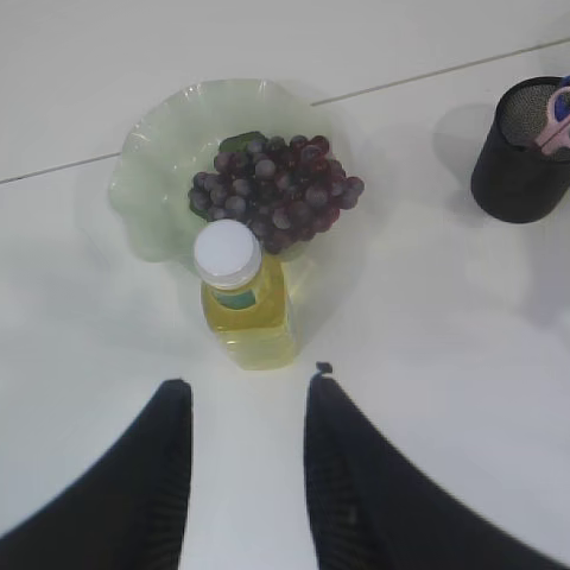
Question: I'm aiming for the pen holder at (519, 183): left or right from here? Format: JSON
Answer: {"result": "right"}

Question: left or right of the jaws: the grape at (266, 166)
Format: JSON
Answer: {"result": "right"}

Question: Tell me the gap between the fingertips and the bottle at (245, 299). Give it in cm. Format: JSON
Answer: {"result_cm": 26.8}

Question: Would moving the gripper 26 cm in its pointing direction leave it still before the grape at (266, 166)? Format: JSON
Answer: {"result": true}

